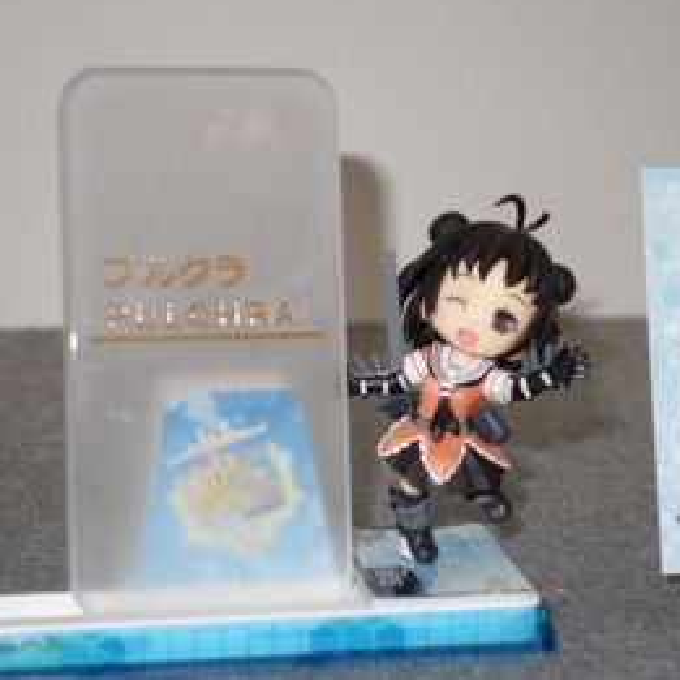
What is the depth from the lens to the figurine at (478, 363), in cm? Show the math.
Edges: (547, 213), (390, 504)
Real span across the view ≈ 7.4 cm
Span in the image = sqrt((547 - 390)^2 + (504 - 213)^2) = 331 px
Focal length ≈ 2480 px
Depth = focal length * real span / span in the image = 2480 * 7.4 / 331 = 55.4 cm
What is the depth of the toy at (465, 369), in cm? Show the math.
Edges: (549, 215), (391, 507)
Real span across the view ≈ 7.5 cm
Span in the image = sqrt((549 - 391)^2 + (507 - 215)^2) = 332 px
Depth = focal length * real span / span in the image = 2480 * 7.5 / 332 = 56.0 cm
